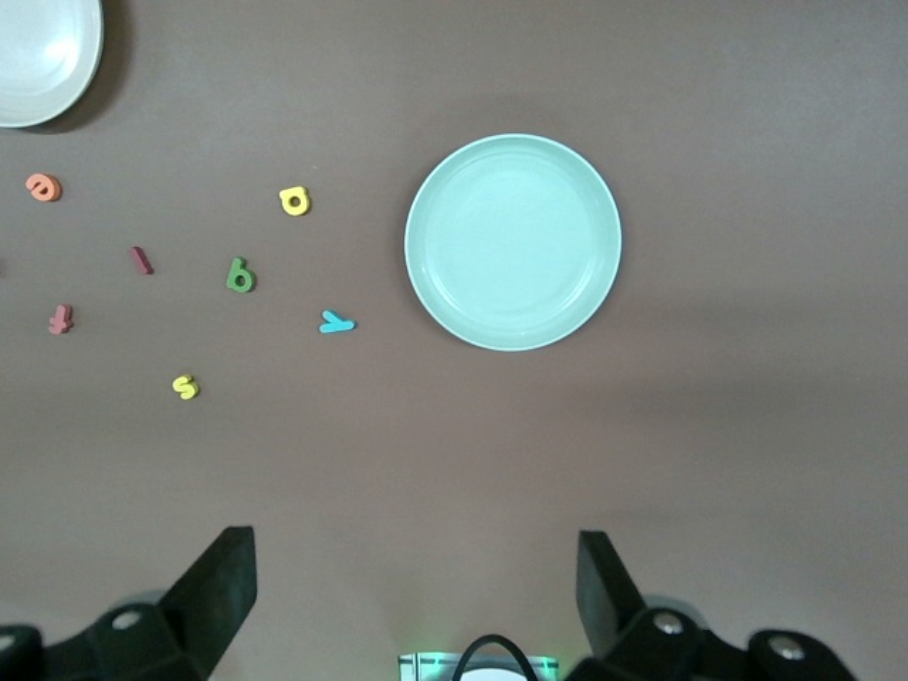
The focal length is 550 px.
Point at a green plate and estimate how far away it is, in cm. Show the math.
Position in the image: (512, 241)
Edge pixels: (405, 241), (620, 241)
Apparent size = 620 − 405 = 215 px
Real size ≈ 19.8 cm
Depth = focal length × real size ÷ apparent size = 550 × 19.8 ÷ 215 = 50.7 cm
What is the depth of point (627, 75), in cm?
48.4
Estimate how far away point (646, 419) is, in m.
0.57
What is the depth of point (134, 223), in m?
0.54
